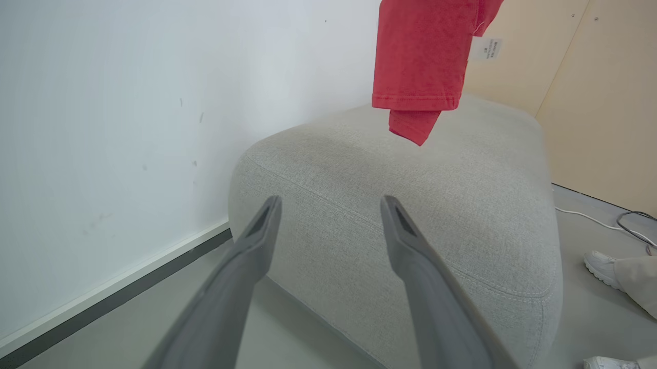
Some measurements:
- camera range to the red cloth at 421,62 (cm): 29.5
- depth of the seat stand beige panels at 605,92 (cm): 107.6
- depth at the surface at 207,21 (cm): 43.7
